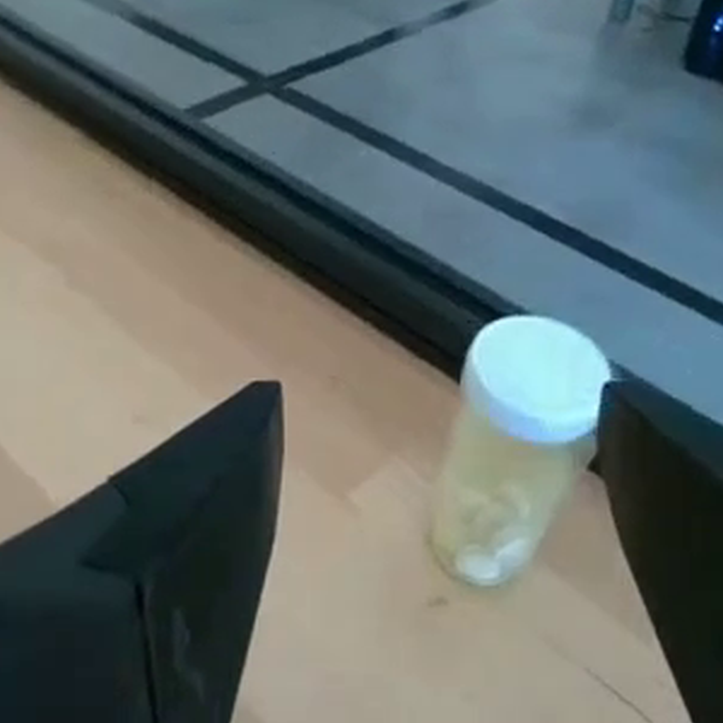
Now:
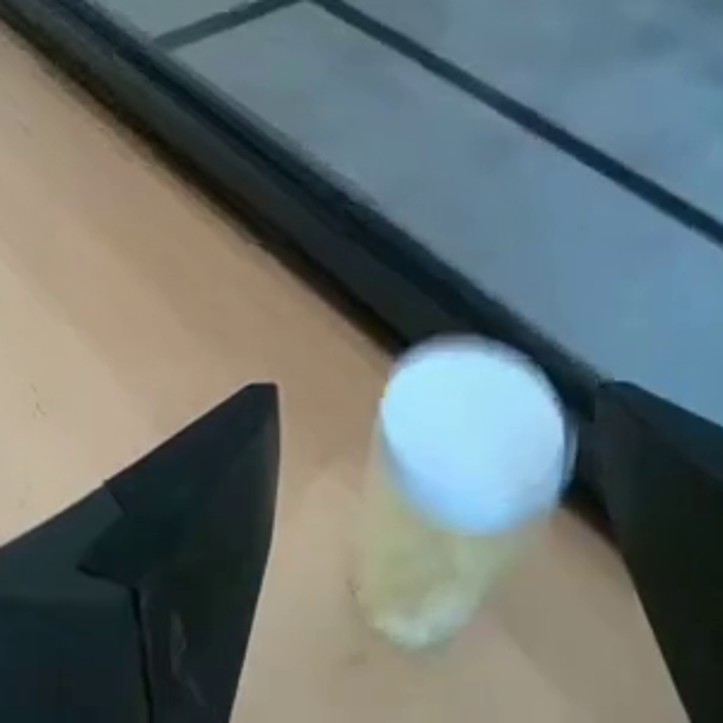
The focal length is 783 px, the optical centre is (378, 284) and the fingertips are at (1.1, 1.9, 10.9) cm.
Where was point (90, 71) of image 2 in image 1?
[128, 141]
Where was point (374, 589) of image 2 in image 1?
[449, 539]
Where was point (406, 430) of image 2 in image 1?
[491, 379]
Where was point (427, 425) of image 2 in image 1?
[512, 375]
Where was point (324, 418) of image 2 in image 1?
[384, 421]
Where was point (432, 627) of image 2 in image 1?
[501, 568]
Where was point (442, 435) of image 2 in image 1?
[523, 379]
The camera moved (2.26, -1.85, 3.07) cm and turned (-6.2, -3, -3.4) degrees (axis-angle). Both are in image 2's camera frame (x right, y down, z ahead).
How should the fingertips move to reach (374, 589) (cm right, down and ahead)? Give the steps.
Match in image 1: (449, 539)
Lens distortion: small
With the camera's turn undone = (449, 539) rotated by (6.2, 3, 3.4) degrees = (475, 454)
Parallax in y = 454 - 589 = -135 px
Pixels from centre = 454 - 284 = 170 px
Depth = (focal length * move down - pixels from centre * move ahead) / parallax = (783 * (-1.85) - 170 * 3.07) / (-135) = (-1448.55 - 521.9) / (-135) = -1970.45 / (-135) = 14.6 cm
Right of the camera = (x - centre x) * depth / focal length = (374 - 378) * 14.6 / 783 = -0.1 cm
Down from the camera = (y - centre y) * depth / focal length = (589 - 284) * 14.6 / 783 = 5.7 cm
From the fingertips = (right, down, depth) - fingertips = (-0.1, 5.7, 14.6) - (1.1, 1.9, 10.9) = (-1.2, 3.8, 3.7) cm
If I closed now, would that point be between the fingertips? no
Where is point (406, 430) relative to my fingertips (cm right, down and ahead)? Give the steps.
Match in image 1: (491, 379)
Lens distortion: small
With the camera's turn undone = (491, 379) rotated by (6.2, 3, 3.4) degrees = (529, 302)
Parallax in y = 302 - 430 = -128 px
Pixels from centre = 302 - 284 = 18 px
Depth = (focal length * move down - pixels from centre * move ahead) / parallax = (783 * (-1.85) - 18 * 3.07) / (-128) = (-1448.55 - 55.26) / (-128) = -1503.81 / (-128) = 11.7 cm
Right of the camera = (x - centre x) * depth / focal length = (406 - 378) * 11.7 / 783 = 0.4 cm
Down from the camera = (y - centre y) * depth / focal length = (430 - 284) * 11.7 / 783 = 2.2 cm
From the fingertips = (right, down, depth) - fingertips = (0.4, 2.2, 11.7) - (1.1, 1.9, 10.9) = (-0.7, 0.3, 0.8) cm
If I closed now, would that point be between the fingertips? maybe
